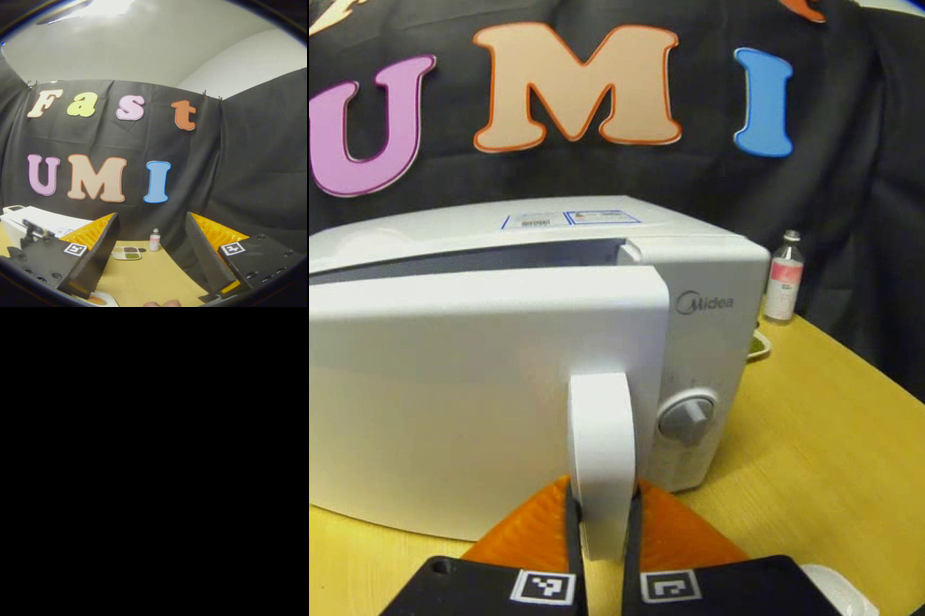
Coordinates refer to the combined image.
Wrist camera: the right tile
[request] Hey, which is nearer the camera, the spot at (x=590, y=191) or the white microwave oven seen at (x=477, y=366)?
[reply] The white microwave oven seen at (x=477, y=366)
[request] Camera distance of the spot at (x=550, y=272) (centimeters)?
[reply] 11.0 cm
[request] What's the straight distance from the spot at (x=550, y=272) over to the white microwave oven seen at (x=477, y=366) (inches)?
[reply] 1.7 in
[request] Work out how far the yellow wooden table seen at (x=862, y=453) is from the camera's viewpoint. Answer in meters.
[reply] 0.284 m
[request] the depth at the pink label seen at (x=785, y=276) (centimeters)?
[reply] 53.5 cm
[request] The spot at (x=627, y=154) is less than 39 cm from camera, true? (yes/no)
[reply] No
